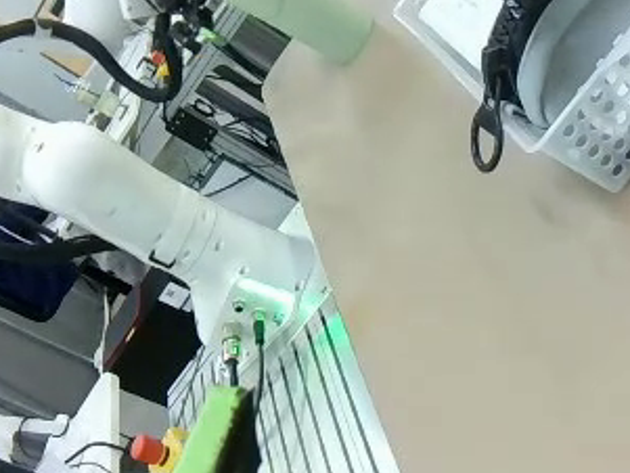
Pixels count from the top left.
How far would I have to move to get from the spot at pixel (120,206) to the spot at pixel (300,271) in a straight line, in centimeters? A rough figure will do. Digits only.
25
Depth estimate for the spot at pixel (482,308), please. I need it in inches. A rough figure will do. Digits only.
20
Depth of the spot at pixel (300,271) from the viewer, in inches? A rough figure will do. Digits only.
39
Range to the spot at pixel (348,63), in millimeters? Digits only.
925
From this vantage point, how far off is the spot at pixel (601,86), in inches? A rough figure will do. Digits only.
15
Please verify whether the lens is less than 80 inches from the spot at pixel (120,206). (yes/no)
Yes
